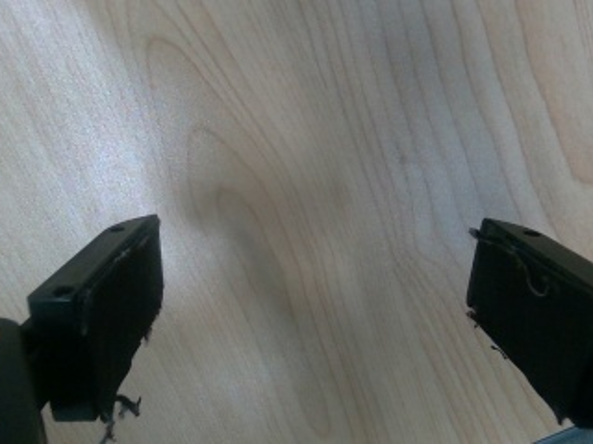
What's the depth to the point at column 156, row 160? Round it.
Around 13 centimetres

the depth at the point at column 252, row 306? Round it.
Around 14 centimetres

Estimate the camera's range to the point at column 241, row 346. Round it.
Around 15 centimetres

